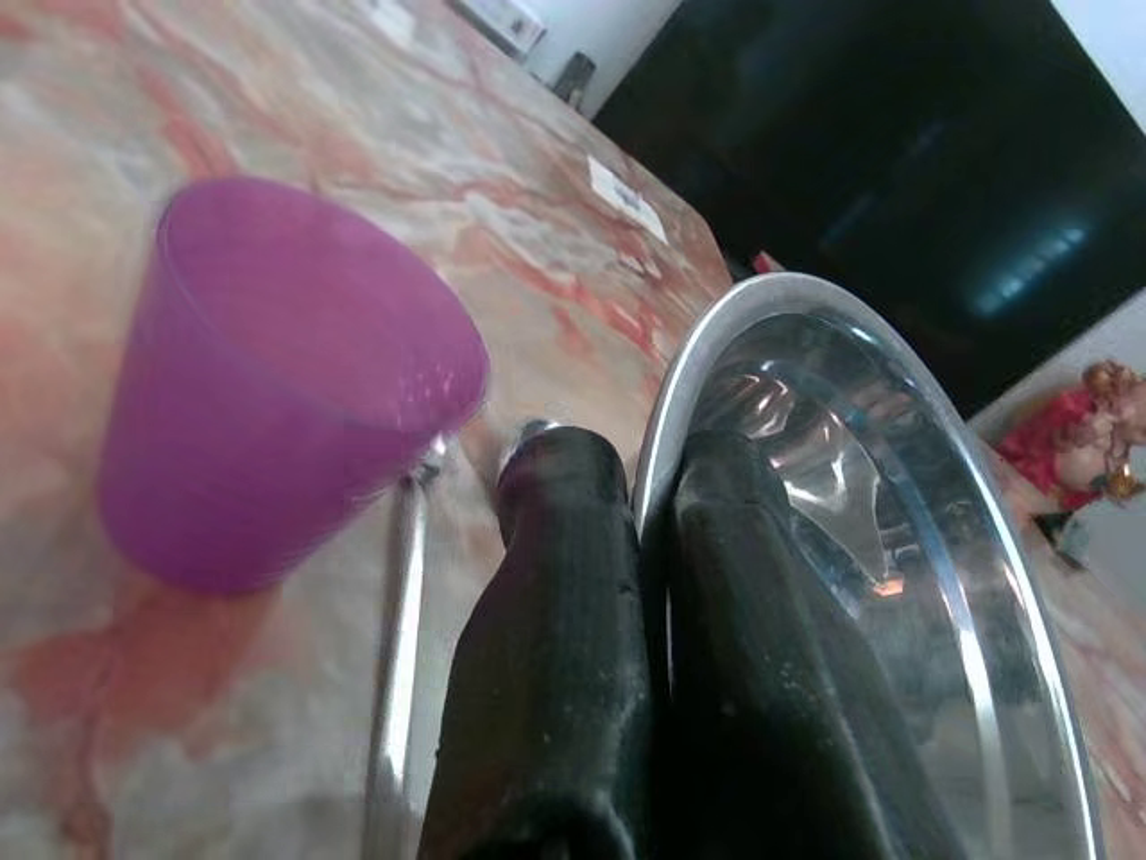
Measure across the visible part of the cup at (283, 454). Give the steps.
Physical span ≈ 9.9 cm
Endpoints: (248, 592), (346, 210)
Span in the image = √((346 − 248)² + (592 − 210)²) = 394 px
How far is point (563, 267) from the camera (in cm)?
48.6
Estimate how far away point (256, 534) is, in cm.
16.3
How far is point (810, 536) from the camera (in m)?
0.179
